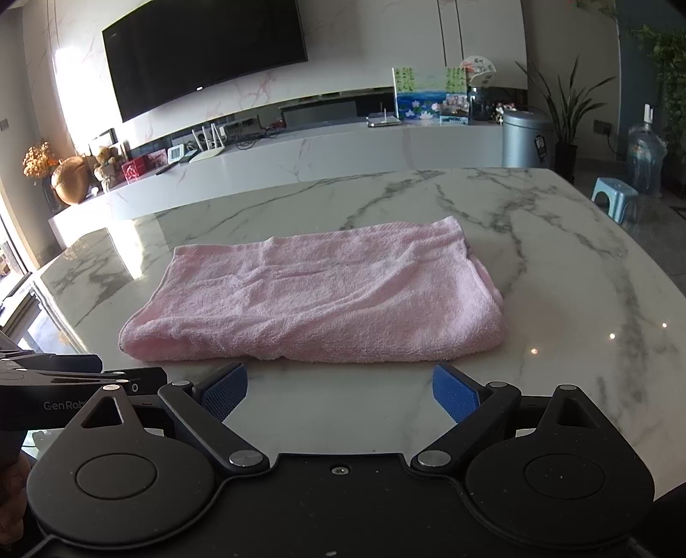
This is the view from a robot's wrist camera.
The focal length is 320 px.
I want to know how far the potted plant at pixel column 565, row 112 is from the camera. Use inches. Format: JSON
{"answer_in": 41.0}
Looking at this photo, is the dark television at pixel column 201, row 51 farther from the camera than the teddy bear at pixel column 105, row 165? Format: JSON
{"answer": false}
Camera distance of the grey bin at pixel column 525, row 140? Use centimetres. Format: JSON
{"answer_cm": 98.6}
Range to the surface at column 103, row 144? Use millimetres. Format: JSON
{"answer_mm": 1451}
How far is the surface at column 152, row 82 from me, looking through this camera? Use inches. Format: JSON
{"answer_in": 45.9}
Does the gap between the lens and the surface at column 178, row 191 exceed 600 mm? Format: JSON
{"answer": true}
